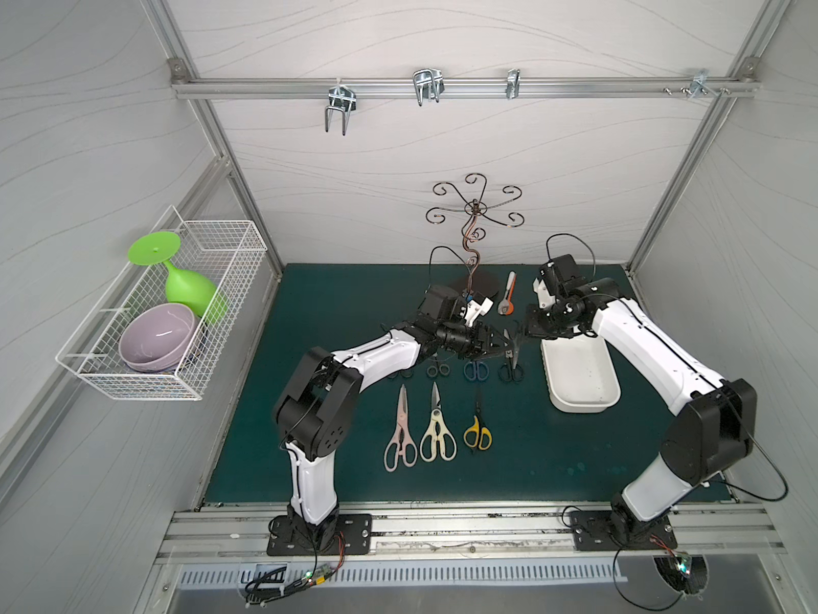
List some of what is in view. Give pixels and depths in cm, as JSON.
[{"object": "pink scissors", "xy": [404, 446], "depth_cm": 86.3}, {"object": "small black scissors", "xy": [445, 369], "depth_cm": 99.0}, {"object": "white wire basket", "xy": [164, 325], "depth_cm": 62.9}, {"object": "aluminium top rail", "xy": [180, 86], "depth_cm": 77.9}, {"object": "lilac bowl", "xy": [157, 340], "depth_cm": 63.6}, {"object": "small metal hook", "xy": [512, 90], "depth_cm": 79.1}]
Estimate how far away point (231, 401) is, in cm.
100.1
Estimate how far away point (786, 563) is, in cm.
73.4
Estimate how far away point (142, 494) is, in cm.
70.3
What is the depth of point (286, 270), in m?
1.256
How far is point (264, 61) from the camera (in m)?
0.804
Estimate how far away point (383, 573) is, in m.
0.718
